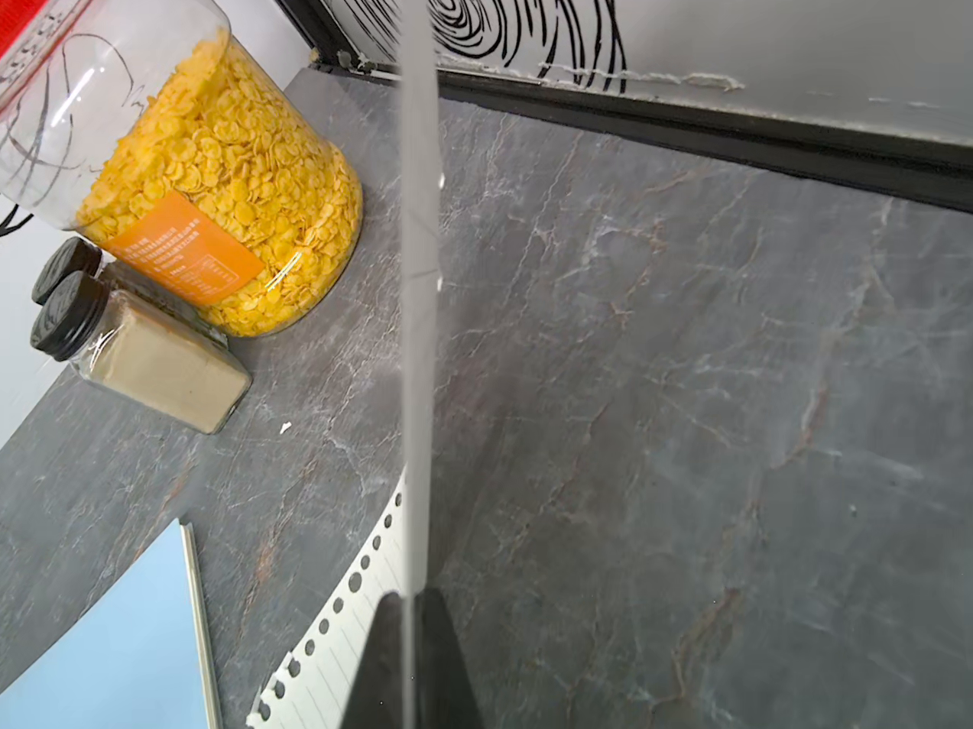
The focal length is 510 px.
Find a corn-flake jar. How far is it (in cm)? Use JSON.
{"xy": [71, 43], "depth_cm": 20.9}
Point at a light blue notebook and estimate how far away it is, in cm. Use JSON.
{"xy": [107, 712], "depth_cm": 25.8}
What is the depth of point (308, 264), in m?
0.291
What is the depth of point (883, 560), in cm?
13.0
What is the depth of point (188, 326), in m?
0.311
